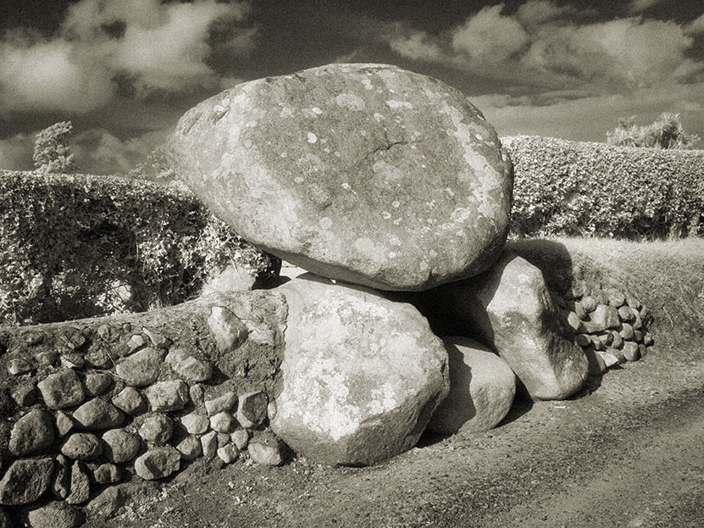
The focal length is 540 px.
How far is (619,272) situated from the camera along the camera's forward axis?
23.0 feet

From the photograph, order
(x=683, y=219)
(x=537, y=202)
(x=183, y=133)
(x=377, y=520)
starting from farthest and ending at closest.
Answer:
(x=683, y=219)
(x=537, y=202)
(x=183, y=133)
(x=377, y=520)

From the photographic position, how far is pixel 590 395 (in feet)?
17.5

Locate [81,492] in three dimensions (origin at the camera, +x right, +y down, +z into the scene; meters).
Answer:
(-1.71, 1.45, 3.35)

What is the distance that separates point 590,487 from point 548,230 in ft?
22.4

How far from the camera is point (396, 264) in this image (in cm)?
404

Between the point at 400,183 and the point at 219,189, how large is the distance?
146cm

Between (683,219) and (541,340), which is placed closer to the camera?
(541,340)

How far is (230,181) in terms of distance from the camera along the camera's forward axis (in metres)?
4.08

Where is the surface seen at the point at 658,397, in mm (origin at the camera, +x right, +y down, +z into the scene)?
(3007, 1313, 5342)

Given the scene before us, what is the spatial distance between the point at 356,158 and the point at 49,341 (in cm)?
262

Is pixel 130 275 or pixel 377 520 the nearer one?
pixel 377 520

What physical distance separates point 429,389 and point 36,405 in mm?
2645

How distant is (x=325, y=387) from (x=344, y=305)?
69 cm

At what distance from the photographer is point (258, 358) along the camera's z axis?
423cm

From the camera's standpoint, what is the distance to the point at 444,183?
15.0 ft

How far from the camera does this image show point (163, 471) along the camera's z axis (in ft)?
12.1

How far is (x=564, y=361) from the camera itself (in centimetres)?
504

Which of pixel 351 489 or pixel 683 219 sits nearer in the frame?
pixel 351 489

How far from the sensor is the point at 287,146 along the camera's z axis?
4172 millimetres

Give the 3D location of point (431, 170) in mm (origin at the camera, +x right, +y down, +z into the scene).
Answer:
(682, -801, 4624)

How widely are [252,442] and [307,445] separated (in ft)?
1.51

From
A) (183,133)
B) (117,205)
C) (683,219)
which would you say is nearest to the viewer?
(183,133)
